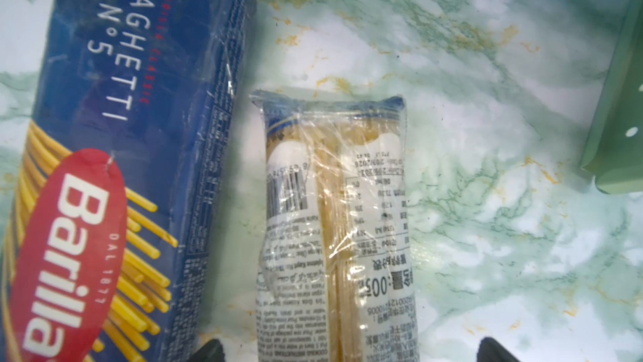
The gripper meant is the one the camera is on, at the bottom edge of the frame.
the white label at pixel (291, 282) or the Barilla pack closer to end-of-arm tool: the white label
